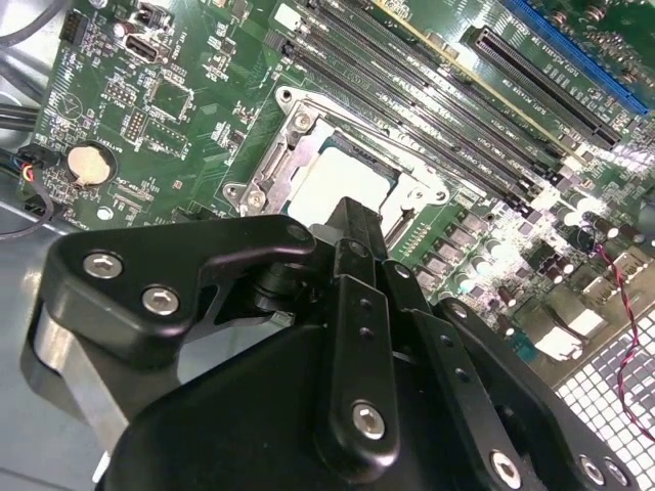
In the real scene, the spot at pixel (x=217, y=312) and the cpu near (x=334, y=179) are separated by twelve centimetres, point to point.
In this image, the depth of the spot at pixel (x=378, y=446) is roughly six centimetres.
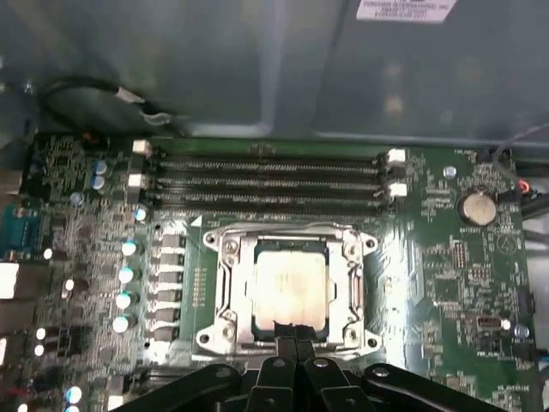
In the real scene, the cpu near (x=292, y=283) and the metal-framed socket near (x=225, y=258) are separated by four centimetres, point to point.
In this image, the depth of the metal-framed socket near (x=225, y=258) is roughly twenty centimetres.
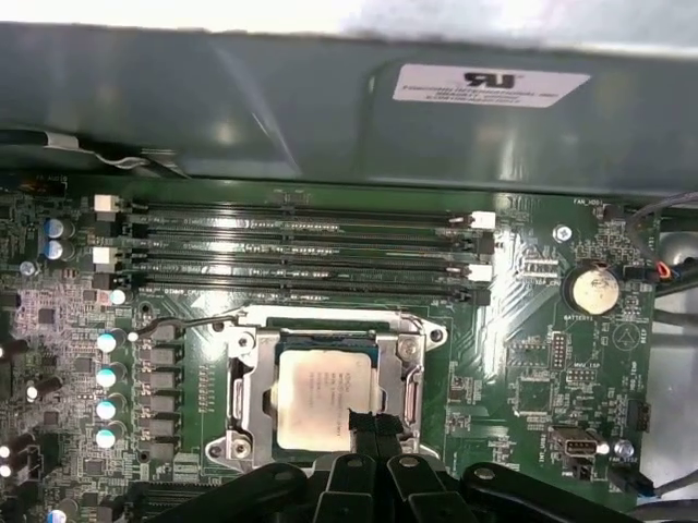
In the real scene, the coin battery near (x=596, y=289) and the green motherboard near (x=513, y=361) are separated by five centimetres, point to point.
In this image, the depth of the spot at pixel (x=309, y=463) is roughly nineteen centimetres.
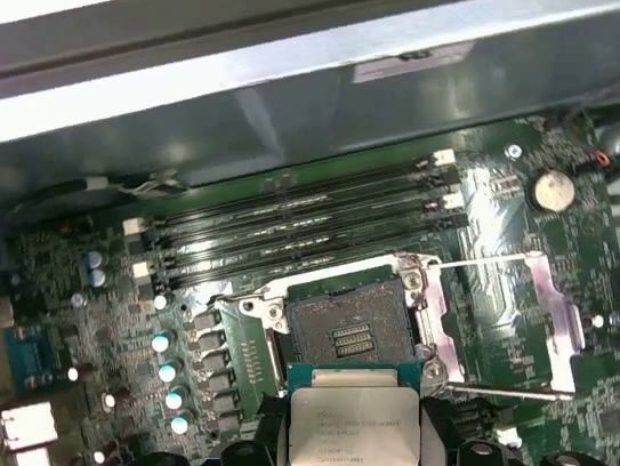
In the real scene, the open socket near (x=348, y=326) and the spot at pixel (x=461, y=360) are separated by six centimetres, point to point.
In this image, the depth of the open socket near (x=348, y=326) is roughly twenty-two centimetres.
